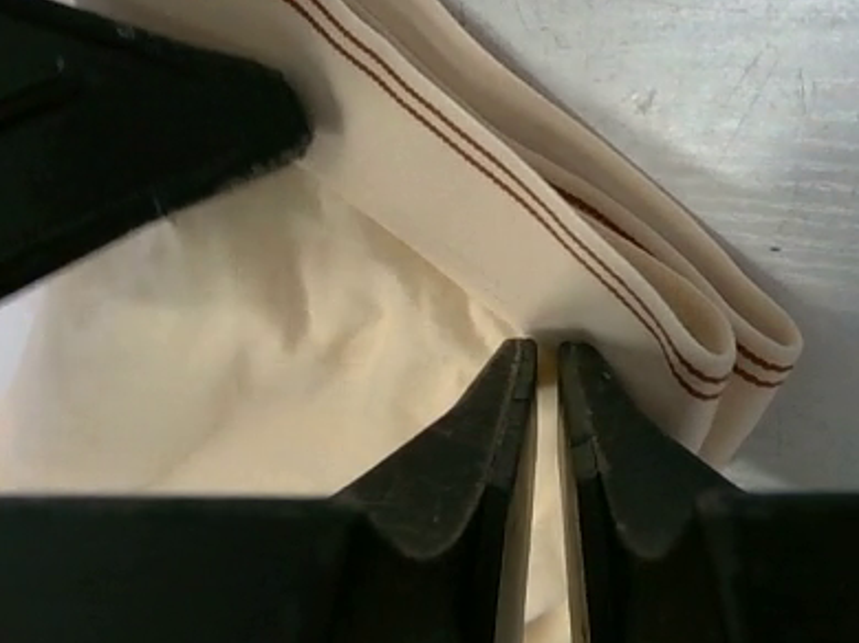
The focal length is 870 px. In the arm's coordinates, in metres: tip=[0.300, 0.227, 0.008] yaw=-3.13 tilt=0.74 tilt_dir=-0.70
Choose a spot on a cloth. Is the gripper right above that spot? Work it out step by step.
Cloth: pixel (258, 344)
Going straight down, the gripper lands at: (543, 339)
Gap right in the image ≈ -0.069 m
Gap up in the image ≈ -0.020 m
Image right, in the arm's axes = (cos(yaw), sin(yaw)) = (cos(-3.13), sin(-3.13)) = (-1.000, -0.012)
Image up, in the arm's axes = (-sin(yaw), cos(yaw)) = (0.012, -1.000)
Move = gap right × image right + gap up × image up = -0.069 × (-1.000, -0.012) + (-0.020) × (0.012, -1.000) = (0.069, 0.021) m
Goal = tip + move = (0.300, 0.227) + (0.069, 0.021) = (0.369, 0.248) m
Distance to move = √(0.069² + 0.021²) = 0.072 m
Lined up (within 0.02 m)? 0.072 ≥ 0.02, so no
